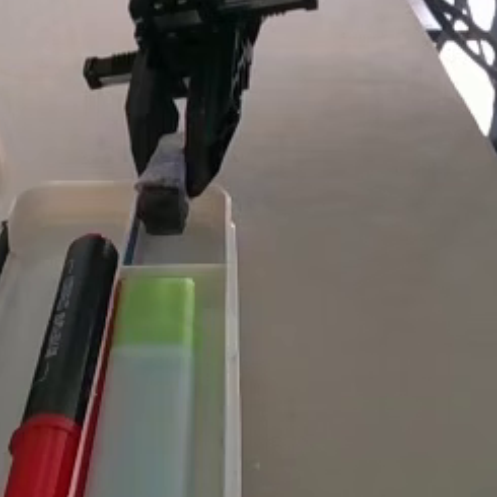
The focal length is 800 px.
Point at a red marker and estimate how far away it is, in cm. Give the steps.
Location: (45, 443)
Edges: (30, 388), (88, 401)
Span in pixels = sqrt((88 - 30)^2 + (401 - 388)^2) = 59 px
Real span: about 1.6 cm
Depth = focal length * real span / span in pixels = 800 * 1.6 / 59 = 21.7 cm
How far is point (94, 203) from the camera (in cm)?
32.3
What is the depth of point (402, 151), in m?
0.374
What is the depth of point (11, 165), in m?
0.362
